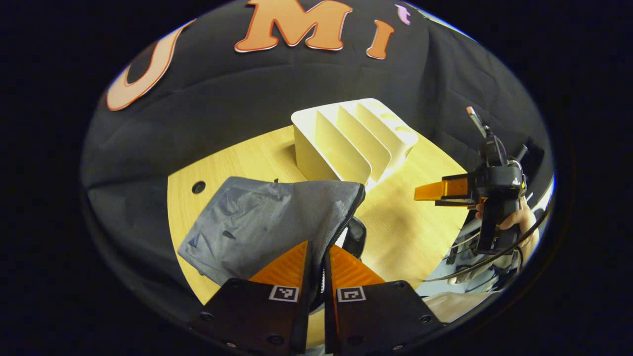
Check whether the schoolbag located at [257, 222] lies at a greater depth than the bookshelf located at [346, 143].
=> No
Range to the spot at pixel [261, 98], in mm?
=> 456 millimetres
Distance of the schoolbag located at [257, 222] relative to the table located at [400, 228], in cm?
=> 38.7 centimetres
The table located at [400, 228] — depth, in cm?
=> 39.2 centimetres
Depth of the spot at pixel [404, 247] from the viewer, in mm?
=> 354 millimetres
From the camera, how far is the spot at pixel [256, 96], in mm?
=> 437 millimetres
